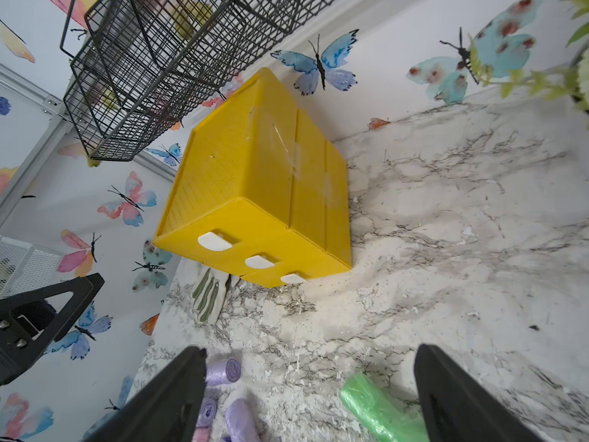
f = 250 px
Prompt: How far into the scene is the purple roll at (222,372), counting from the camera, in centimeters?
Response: ~43.9 cm

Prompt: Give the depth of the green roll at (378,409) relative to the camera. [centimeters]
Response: ~27.2 cm

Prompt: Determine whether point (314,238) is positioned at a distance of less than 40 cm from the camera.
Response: yes

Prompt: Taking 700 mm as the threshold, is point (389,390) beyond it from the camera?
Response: no

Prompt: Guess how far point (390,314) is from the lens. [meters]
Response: ~0.330 m

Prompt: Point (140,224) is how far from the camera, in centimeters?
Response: ~79.2 cm

